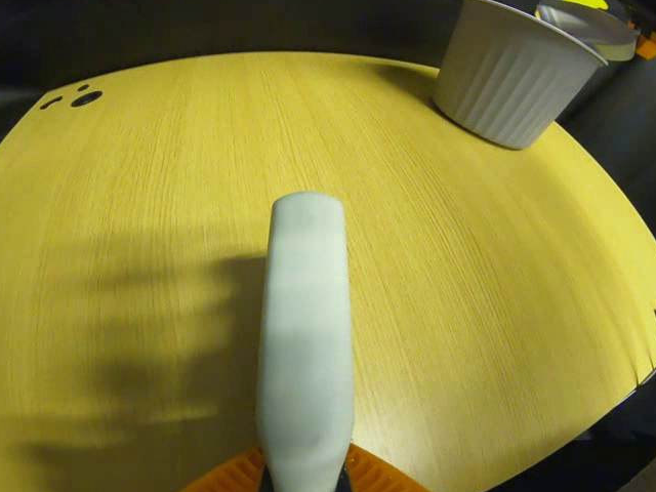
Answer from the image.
Nearer to camera: pixel <60, 141>, or pixel <47, 345>?
=> Pixel <47, 345>.
depth check: pixel <88, 236> vs pixel <62, 339>, which is farther
=> Pixel <88, 236>.
What's the depth to pixel <64, 277>, in cm?
=> About 19.6 centimeters.
Measured from the camera, is pixel <378, 82> farther than pixel <22, 255>?
=> Yes.
dist pixel <22, 255> to pixel <62, 339>, in cm?
=> About 11.4 centimeters.
what is distance between pixel <47, 345> and pixel <64, 277>
Measure in cm.
=> About 6.4 centimeters.
